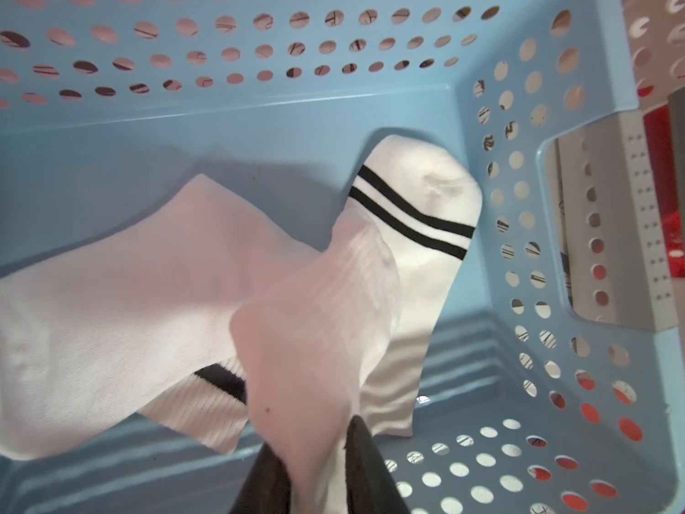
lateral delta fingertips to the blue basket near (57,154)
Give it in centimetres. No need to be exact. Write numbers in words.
thirteen centimetres left
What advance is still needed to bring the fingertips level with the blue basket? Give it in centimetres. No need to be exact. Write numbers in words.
ten centimetres
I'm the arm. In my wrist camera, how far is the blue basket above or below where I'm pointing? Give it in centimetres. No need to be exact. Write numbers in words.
six centimetres up
